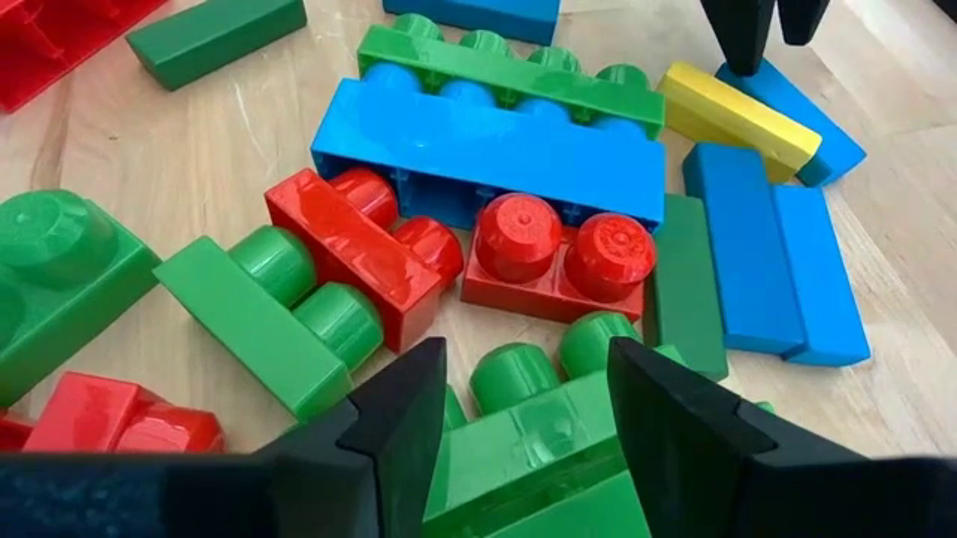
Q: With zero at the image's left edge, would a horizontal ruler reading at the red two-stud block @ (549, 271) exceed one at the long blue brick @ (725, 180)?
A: no
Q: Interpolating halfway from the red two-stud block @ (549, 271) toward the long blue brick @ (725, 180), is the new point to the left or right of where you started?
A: right
